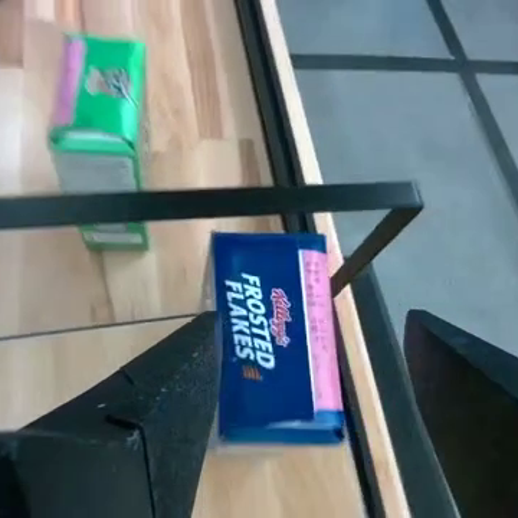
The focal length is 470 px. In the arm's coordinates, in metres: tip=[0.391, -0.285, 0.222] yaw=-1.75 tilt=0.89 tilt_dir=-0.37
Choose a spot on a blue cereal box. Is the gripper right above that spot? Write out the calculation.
Blue cereal box: at (271, 338)
Spot straight below the gripper: (281, 381)
Error right in the image ≈ -0.003 m
Error up in the image ≈ 0.013 m
Image right, in the arm's axes = (cos(yaw), sin(yaw)) = (cos(-1.75), sin(-1.75)) = (-0.178, -0.984)
Image up, in the arm's axes = (-sin(yaw), cos(yaw)) = (0.984, -0.178)
Move = error right * image right + error up * image up = -0.003 * (-0.178, -0.984) + 0.013 * (0.984, -0.178) = (0.013, 0.001) m
Target = tip + move = (0.391, -0.285) + (0.013, 0.001) = (0.404, -0.284) m
Length of the move = sqrt(0.013^2 + 0.001^2) = 0.013 m
Lined up (within 0.02 m)? 0.013 < 0.02, so yes
